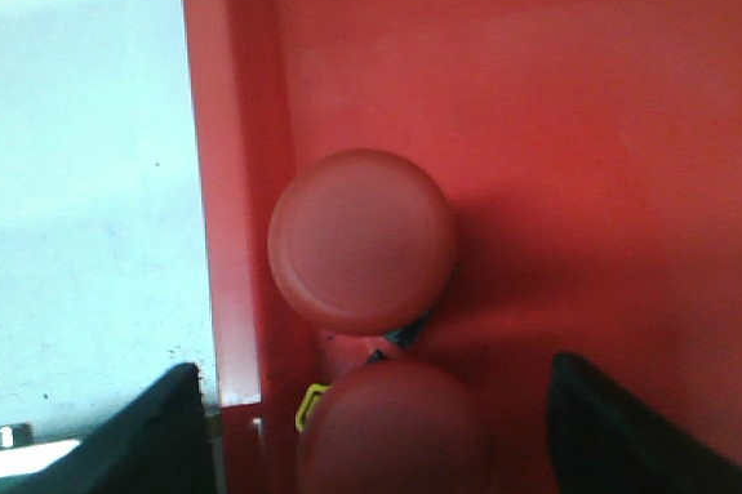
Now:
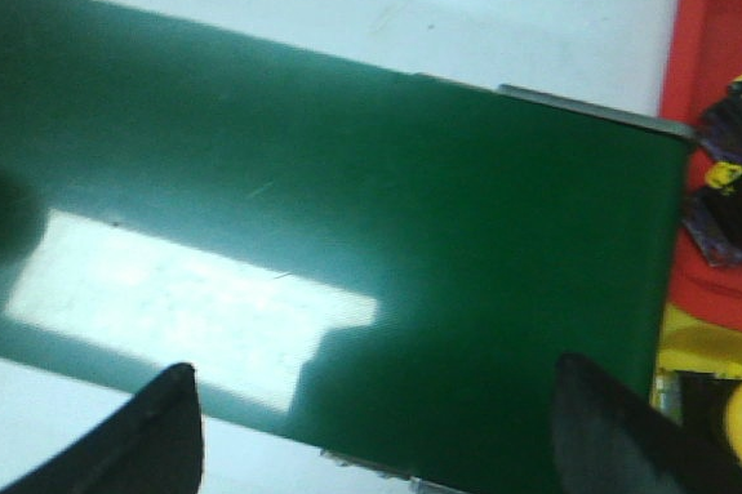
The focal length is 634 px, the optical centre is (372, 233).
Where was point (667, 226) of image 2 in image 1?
out of view
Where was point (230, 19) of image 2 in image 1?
out of view
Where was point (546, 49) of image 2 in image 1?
[85, 247]
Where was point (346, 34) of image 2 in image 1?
out of view
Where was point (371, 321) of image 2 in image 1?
out of view
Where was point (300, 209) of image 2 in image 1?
out of view
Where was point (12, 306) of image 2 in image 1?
out of view
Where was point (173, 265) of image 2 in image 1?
out of view
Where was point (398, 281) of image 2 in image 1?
out of view
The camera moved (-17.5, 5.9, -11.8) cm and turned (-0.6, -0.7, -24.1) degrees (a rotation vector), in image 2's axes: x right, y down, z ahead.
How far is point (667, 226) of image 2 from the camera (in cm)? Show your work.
In image 1: out of view, so can't triangulate
Depth ≈ 24.3 cm
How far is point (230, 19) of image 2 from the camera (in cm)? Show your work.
In image 1: out of view, so can't triangulate
Depth ≈ 33.2 cm
